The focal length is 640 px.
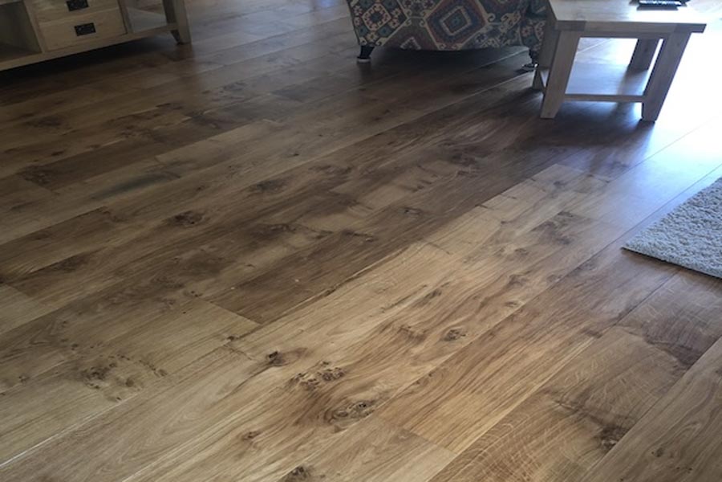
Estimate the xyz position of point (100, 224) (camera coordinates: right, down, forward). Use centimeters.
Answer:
(-76, -5, 186)

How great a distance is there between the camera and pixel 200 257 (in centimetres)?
172

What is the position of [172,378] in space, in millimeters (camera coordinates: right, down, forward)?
(-398, 291, 1346)

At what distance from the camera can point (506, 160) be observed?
7.22ft

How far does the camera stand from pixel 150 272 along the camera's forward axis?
1664 millimetres

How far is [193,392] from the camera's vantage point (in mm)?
1314

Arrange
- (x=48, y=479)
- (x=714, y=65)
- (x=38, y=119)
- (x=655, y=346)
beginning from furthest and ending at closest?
(x=714, y=65) > (x=38, y=119) > (x=655, y=346) > (x=48, y=479)

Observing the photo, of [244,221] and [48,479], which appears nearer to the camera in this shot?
[48,479]

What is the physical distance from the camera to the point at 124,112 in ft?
8.46

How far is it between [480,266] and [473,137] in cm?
82

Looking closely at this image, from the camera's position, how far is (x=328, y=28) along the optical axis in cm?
355

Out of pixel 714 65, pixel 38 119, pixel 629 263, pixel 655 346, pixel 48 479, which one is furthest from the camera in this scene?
pixel 714 65

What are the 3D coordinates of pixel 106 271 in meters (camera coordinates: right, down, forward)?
(-0.67, 0.08, 1.67)

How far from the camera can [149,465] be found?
45.9 inches

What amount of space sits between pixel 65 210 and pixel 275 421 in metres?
1.10

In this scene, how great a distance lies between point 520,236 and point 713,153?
0.95 m

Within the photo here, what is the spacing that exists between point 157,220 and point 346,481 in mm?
1066

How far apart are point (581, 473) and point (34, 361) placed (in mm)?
1147

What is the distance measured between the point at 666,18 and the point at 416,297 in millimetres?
1492

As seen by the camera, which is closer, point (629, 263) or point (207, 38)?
point (629, 263)

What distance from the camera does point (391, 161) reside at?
7.23ft

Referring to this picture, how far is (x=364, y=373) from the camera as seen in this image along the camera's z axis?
1357 millimetres
